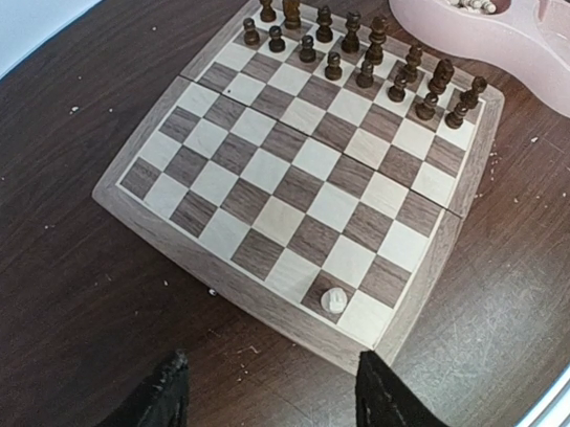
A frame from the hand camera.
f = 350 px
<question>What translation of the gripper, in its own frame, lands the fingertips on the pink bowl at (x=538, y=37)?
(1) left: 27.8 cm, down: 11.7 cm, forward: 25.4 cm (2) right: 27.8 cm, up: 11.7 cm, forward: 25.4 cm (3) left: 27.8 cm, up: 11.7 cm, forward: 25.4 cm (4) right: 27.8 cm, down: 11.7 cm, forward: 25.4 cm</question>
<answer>2</answer>
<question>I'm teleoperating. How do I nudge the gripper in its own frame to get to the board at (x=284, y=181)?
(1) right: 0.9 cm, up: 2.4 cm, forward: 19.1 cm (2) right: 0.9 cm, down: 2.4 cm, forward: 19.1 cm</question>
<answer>2</answer>
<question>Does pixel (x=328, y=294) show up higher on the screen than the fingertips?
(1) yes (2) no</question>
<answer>1</answer>
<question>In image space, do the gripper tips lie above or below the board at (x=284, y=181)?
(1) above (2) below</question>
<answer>2</answer>
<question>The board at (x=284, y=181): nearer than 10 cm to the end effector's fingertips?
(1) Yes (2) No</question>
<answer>2</answer>
